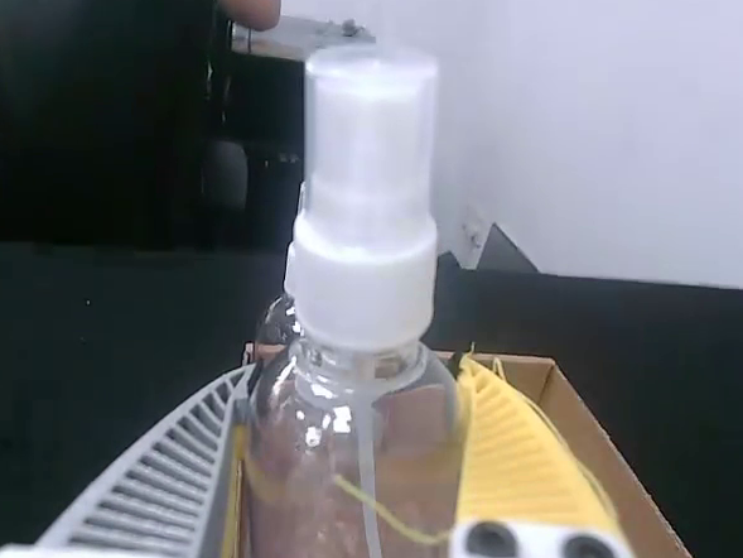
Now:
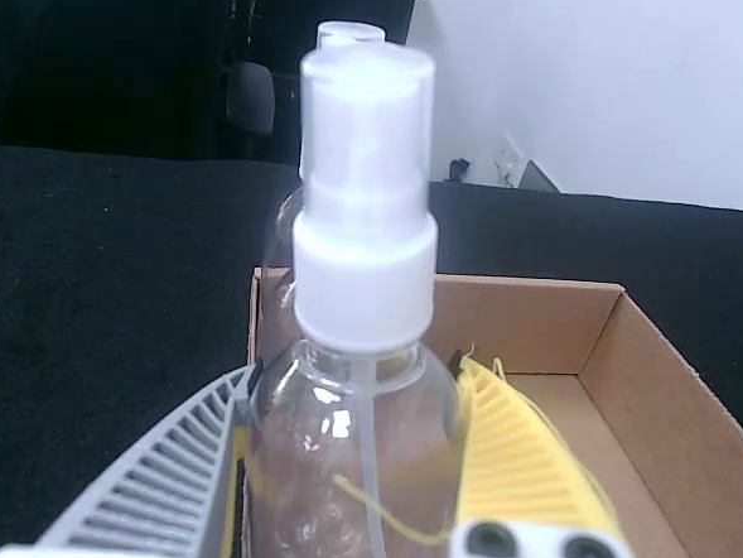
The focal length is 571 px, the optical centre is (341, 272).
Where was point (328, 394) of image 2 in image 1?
moved
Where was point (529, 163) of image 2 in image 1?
[493, 225]
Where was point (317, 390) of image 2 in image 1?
moved
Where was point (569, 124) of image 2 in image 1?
[527, 189]
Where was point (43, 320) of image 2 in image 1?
[28, 414]
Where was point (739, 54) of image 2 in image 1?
[674, 124]
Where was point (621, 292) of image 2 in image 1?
[552, 365]
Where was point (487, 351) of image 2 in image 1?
hidden
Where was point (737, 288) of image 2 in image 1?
[674, 349]
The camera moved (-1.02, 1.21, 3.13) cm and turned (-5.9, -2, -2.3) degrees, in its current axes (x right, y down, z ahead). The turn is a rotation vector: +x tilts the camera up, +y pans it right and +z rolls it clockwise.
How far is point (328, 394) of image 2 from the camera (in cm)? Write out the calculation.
In image 1: it moved, so can't triangulate
Depth ≈ 9.8 cm
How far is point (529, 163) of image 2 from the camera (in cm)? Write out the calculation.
In image 1: (493, 225)
Lens distortion: small
Without the rotation = (493, 225) rotated by (5.9, 2, 2.3) degrees = (520, 171)
Parallax in x = 520 - 529 = -9 px, too small to triangulate
Depth ≈ 130.2 cm
